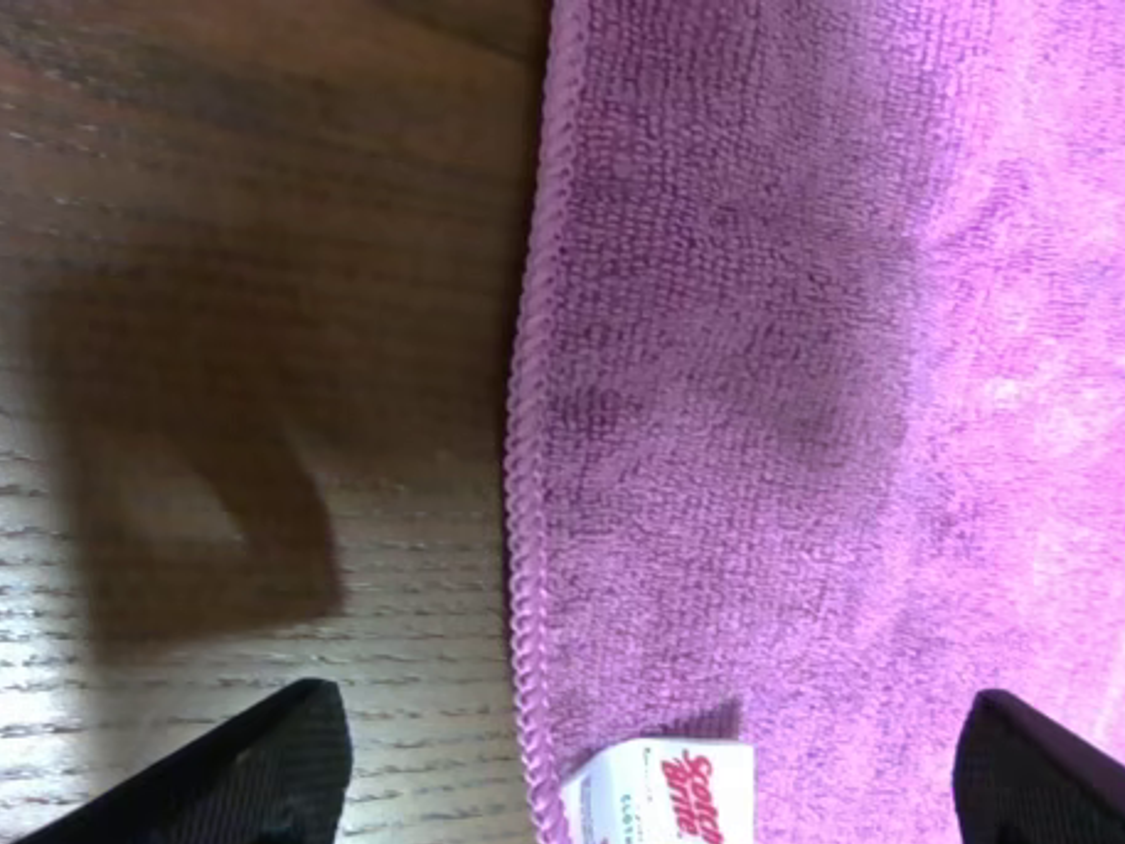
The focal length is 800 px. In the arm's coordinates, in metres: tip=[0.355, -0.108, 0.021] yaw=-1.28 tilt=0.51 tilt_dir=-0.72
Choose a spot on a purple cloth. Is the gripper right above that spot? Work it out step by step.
Purple cloth: at (971, 392)
Spot straight below the gripper: (561, 638)
Gap right in the picture ≈ 0.081 m
Gap up in the picture ≈ 0.033 m
Picture right, in the arm's axes = (cos(yaw), sin(yaw)) = (cos(-1.28), sin(-1.28)) = (0.287, -0.958)
Picture up, in the arm's axes = (-sin(yaw), cos(yaw)) = (0.958, 0.287)
Move = gap right · picture right + gap up · picture up = 0.081 · (0.287, -0.958) + 0.033 · (0.958, 0.287) = (0.055, -0.068) m
New position = tip + move = (0.355, -0.108) + (0.055, -0.068) = (0.410, -0.176) m
Length of the move = √(0.055² + (-0.068)²) = 0.087 m
Lined up (within 0.02 m)? 0.087 ≥ 0.02, so no
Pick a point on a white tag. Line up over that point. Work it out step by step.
White tag: at (658, 798)
Spot straight below the gripper: (561, 638)
Gap right in the picture ≈ 0.015 m
Gap up in the picture ≈ -0.030 m
Picture right, in the arm's axes = (cos(yaw), sin(yaw)) = (cos(-1.28), sin(-1.28)) = (0.287, -0.958)
Picture up, in the arm's axes = (-sin(yaw), cos(yaw)) = (0.958, 0.287)
Move = gap right · picture right + gap up · picture up = 0.015 · (0.287, -0.958) + (-0.030) · (0.958, 0.287) = (-0.024, -0.023) m
New position = tip + move = (0.355, -0.108) + (-0.024, -0.023) = (0.331, -0.131) m
Length of the move = √((-0.024)² + (-0.023)²) = 0.033 m
Lined up before moving (within 0.02 m)? 0.033 ≥ 0.02, so no
